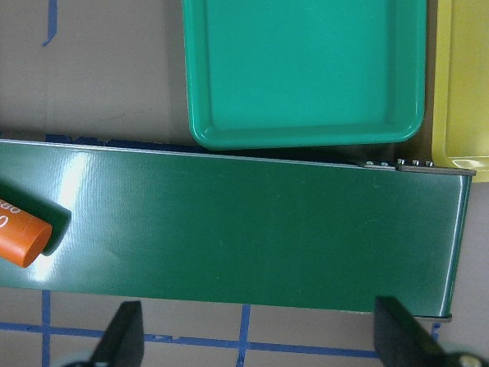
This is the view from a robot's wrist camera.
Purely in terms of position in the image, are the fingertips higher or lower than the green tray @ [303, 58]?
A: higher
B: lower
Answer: B
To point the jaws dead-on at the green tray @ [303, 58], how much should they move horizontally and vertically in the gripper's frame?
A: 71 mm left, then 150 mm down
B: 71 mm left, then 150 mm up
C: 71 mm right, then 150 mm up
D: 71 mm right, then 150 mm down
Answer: C
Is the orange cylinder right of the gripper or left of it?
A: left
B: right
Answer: A
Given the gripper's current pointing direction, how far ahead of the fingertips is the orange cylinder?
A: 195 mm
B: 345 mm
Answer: A
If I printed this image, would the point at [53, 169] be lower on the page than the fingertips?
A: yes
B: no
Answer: B
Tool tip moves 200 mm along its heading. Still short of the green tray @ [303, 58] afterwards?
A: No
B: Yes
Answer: B
